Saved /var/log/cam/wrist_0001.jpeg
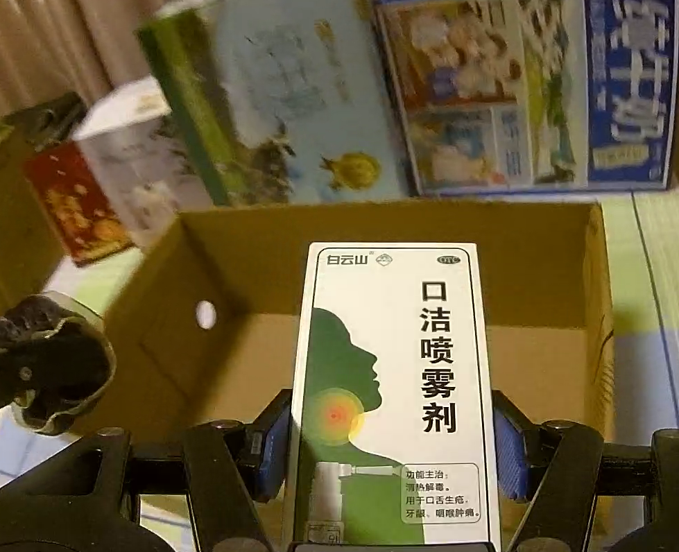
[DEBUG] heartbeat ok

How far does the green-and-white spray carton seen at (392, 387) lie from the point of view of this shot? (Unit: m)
approximately 0.127m
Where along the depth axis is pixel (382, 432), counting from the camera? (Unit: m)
approximately 0.120m
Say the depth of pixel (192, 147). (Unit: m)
approximately 0.503m
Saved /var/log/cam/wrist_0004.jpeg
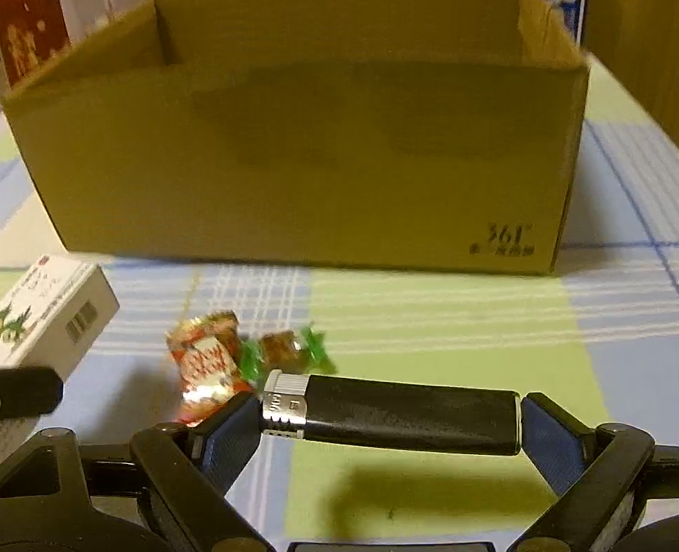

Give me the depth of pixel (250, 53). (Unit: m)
approximately 0.435m
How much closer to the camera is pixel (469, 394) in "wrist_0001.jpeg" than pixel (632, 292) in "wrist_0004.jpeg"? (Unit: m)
0.149m
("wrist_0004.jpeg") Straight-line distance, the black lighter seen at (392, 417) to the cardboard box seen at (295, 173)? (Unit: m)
approximately 0.161m
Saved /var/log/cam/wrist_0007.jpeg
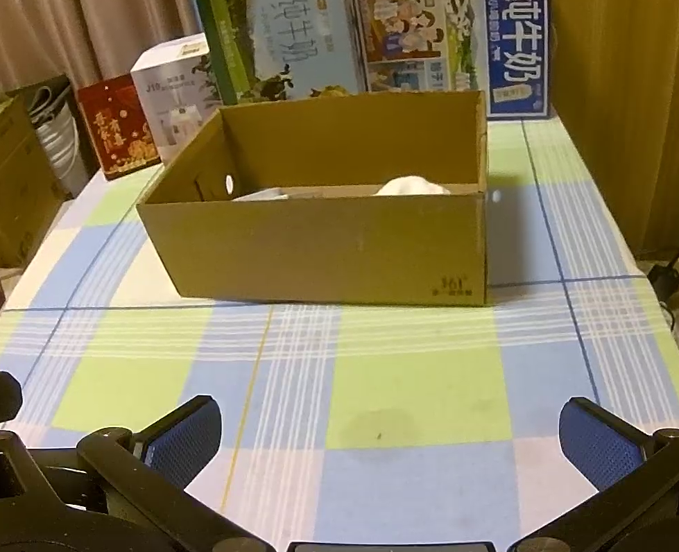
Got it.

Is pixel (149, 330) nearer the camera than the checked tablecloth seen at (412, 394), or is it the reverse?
the checked tablecloth seen at (412, 394)
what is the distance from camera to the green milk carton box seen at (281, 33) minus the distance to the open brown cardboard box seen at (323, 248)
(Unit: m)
approximately 0.190m
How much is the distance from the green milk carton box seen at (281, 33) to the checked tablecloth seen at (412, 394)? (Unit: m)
approximately 0.514m
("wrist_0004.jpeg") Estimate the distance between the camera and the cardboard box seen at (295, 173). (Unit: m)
approximately 0.265m
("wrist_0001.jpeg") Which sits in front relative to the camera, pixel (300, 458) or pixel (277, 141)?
pixel (300, 458)
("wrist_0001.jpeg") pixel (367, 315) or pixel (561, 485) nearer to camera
pixel (561, 485)
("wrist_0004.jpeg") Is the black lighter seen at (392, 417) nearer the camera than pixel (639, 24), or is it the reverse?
the black lighter seen at (392, 417)
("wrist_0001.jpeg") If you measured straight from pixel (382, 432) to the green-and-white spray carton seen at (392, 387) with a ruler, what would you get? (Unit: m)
approximately 0.012m
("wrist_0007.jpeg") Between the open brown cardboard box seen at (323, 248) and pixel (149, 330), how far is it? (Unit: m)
approximately 0.226m
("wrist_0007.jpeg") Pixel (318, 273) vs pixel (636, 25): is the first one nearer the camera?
yes
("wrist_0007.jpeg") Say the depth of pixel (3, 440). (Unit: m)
approximately 0.076m
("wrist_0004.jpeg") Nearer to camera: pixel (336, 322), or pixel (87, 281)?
pixel (87, 281)
